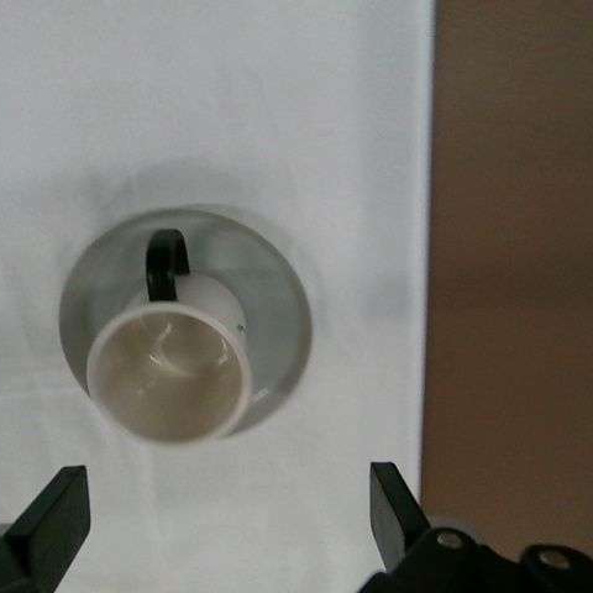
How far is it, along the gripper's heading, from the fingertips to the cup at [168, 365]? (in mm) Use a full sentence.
The gripper's remaining advance to be level with the cup at [168, 365] is 202 millimeters.
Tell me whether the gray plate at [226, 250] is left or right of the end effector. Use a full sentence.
In the photo, the gray plate at [226, 250] is found to the left of the gripper.
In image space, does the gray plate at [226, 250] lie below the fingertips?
No.
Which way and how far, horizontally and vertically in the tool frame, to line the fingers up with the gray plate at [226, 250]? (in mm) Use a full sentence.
The sideways and vertical offset from the gripper's axis to the gray plate at [226, 250] is 12 millimeters to the left and 73 millimeters up.
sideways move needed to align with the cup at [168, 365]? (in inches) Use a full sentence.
Measured left/right from the fingertips, the cup at [168, 365] sits 2 inches to the left.
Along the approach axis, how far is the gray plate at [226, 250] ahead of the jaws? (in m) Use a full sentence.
Projected onto the approach axis, the distance from the fingertips to the gray plate at [226, 250] comes to 0.18 meters.
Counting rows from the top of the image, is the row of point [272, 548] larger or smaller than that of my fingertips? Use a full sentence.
The row number is larger for point [272, 548].
